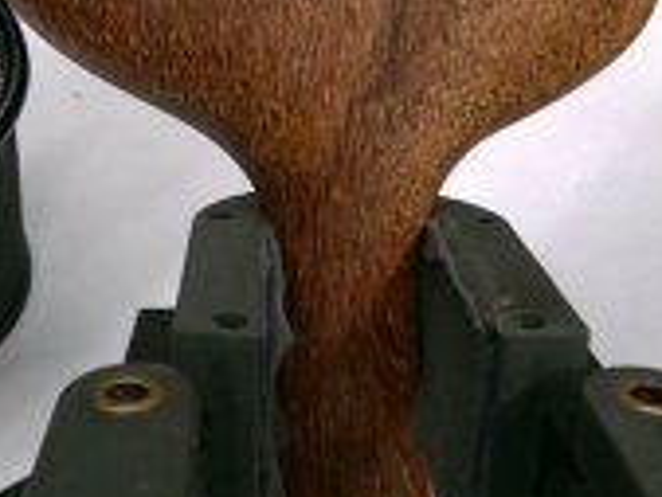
Query: How long would a straight line from point (178, 444) to the handle near (350, 389) be in metres? Roughly is fine.
Result: approximately 0.04 metres
Query: Point (64, 119) is how far from the camera in metres? Roughly is fine.
Result: approximately 0.31 metres
Query: Work out how far point (346, 9) is from point (268, 232). Use metres. Roughly is fine.
Result: approximately 0.03 metres
Query: distance from point (315, 193) to point (64, 119) in metres? Roughly is fine.
Result: approximately 0.23 metres
